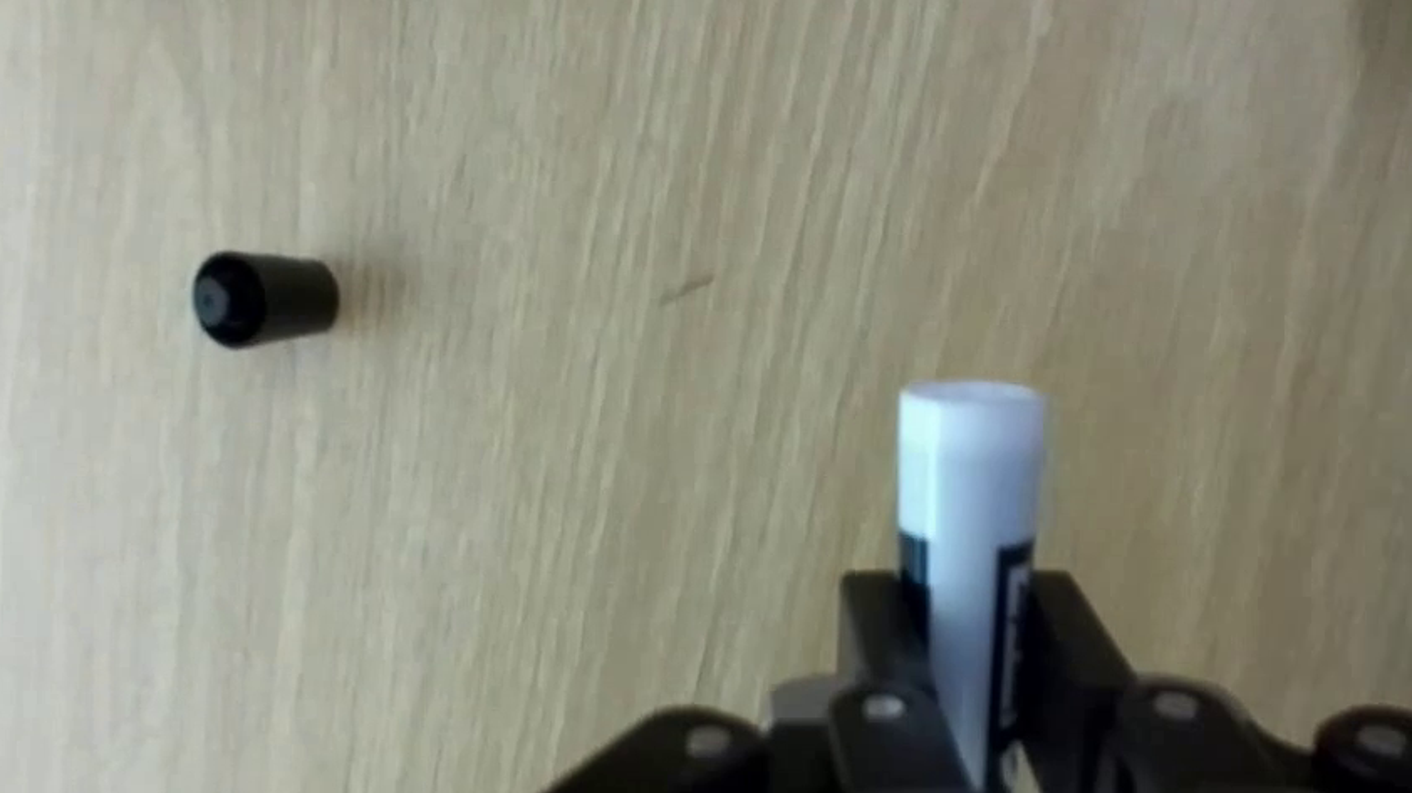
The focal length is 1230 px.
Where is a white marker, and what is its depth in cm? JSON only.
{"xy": [970, 421], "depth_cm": 14.9}
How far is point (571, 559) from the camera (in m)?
0.253
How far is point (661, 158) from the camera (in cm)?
23.0
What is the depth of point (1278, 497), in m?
0.205
